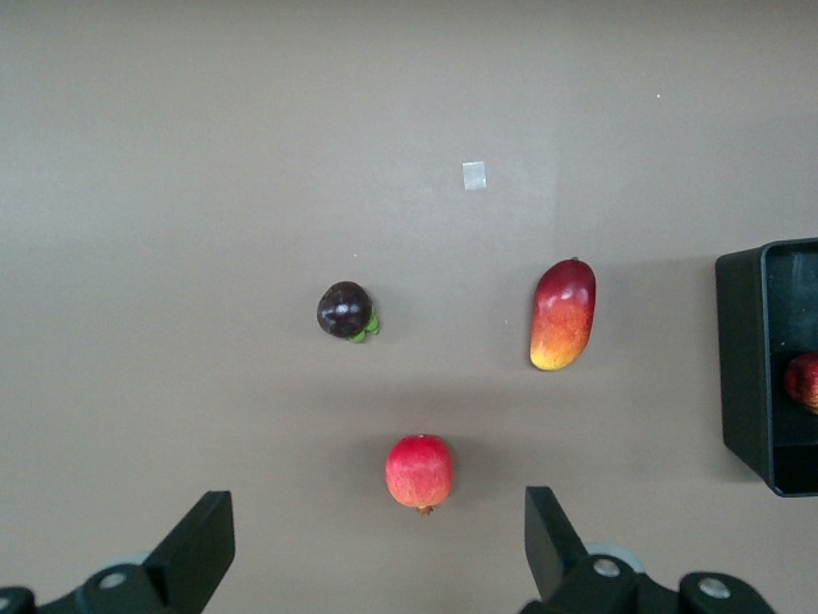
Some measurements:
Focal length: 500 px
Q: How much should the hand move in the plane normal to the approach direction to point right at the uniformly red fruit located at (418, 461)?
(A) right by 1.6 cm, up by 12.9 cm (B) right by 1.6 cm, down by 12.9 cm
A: B
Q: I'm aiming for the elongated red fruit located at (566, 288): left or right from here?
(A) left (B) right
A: B
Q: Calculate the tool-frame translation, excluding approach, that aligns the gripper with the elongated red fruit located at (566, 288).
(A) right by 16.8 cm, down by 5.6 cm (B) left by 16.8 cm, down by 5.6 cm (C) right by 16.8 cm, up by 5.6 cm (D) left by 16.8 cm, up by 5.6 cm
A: C
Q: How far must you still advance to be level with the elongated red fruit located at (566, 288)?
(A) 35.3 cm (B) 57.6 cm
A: A
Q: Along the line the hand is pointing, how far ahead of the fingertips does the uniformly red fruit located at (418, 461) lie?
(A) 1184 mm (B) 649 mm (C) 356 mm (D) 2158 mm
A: C
